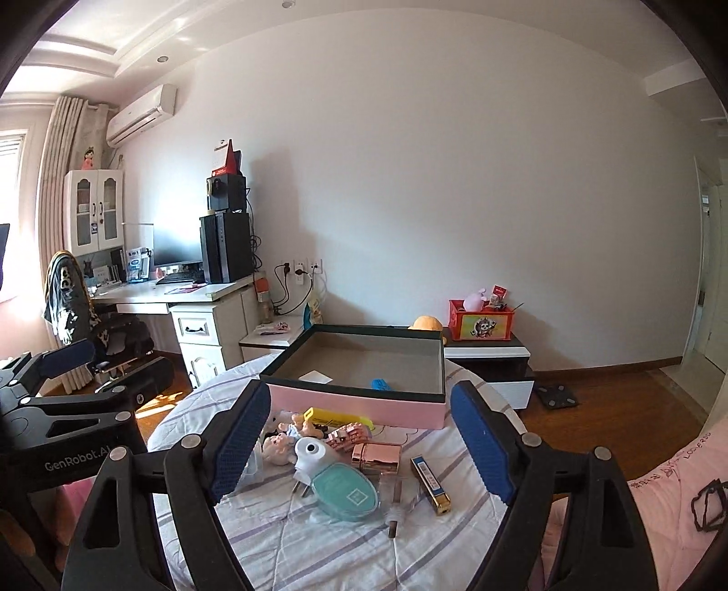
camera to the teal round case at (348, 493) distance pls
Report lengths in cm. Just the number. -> 23.9
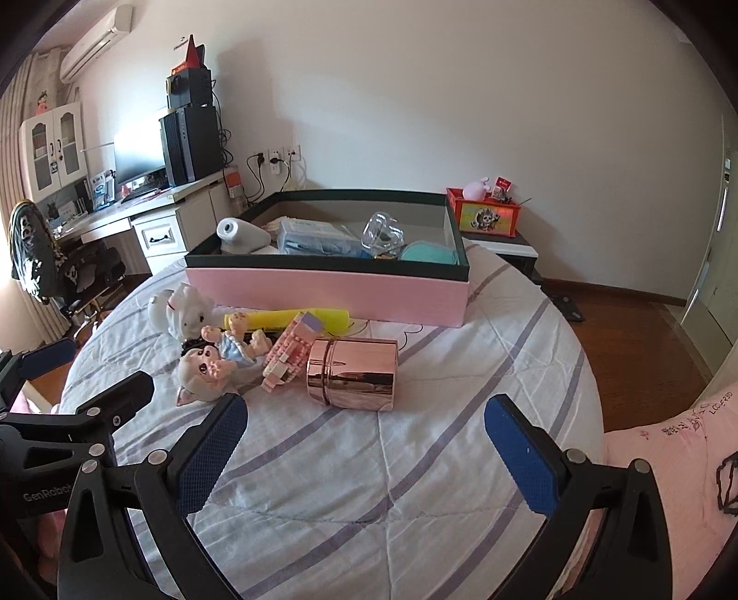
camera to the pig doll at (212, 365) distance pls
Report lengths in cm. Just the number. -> 16.9
